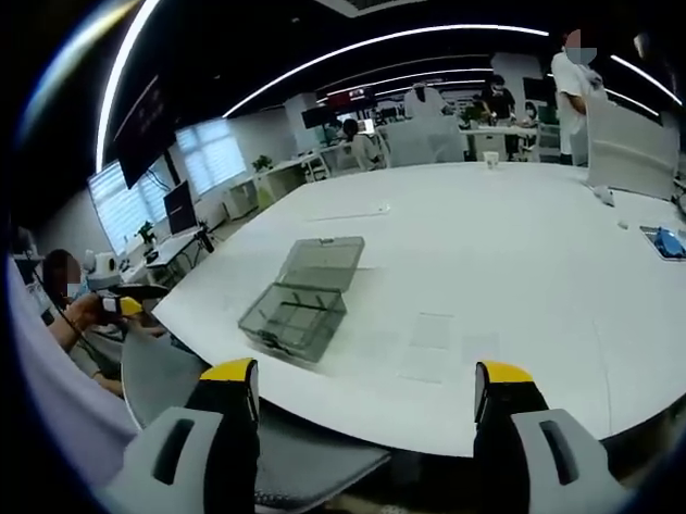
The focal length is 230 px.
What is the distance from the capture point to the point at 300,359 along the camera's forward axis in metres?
0.321

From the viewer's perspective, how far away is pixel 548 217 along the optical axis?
15.97 inches

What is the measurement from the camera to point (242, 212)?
15.030ft

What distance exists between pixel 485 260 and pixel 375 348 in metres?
0.264

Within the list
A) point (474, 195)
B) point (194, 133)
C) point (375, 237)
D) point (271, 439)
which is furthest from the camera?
point (194, 133)

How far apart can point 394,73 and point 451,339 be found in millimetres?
6550

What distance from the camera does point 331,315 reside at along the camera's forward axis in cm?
32.8

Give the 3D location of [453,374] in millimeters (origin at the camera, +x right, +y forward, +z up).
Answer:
(132, 226, -142)

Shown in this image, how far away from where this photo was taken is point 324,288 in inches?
15.04

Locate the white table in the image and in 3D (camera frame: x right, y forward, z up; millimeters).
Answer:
(504, 258), at (305, 355, 0)

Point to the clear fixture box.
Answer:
(294, 313)

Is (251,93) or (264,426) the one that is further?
(251,93)

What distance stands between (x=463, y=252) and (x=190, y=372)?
0.579m

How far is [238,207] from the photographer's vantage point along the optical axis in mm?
4490

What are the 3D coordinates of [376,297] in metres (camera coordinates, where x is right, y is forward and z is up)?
(0.058, 0.388, -0.069)

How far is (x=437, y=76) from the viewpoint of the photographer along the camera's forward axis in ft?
13.372

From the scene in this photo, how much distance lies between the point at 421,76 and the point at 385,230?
6152 mm

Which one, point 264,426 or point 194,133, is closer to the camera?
point 264,426

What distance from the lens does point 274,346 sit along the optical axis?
1.096 ft
